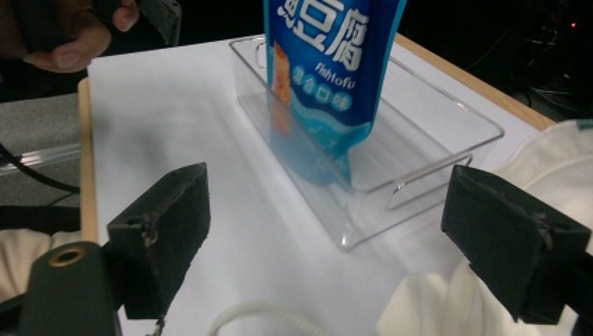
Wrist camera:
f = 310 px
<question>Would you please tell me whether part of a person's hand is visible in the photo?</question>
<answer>Yes, part of a hand can be seen near the top left corner.</answer>
<question>What is the depth value of the tray at column 446, row 119 in mm? Reply in plain English.</question>
<answer>The distance from the camera to the tray at column 446, row 119 comes out to 396mm.</answer>
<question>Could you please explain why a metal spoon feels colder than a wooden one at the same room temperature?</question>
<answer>Metal conducts heat away from your skin faster than wood does, so it feels colder.</answer>
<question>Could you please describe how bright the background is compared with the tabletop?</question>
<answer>Much darker than the tabletop</answer>
<question>the depth at the point at column 465, row 158 in mm? Reply in plain English.</question>
<answer>The camera depth at the point at column 465, row 158 is 237mm.</answer>
<question>How far is the tray at column 446, row 119 away from the point at column 465, row 158 in mm? Reply in plain English.</question>
<answer>A straight line from the tray at column 446, row 119 to the point at column 465, row 158 would be 181mm long.</answer>
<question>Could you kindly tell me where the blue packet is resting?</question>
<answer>In the clear plastic container</answer>
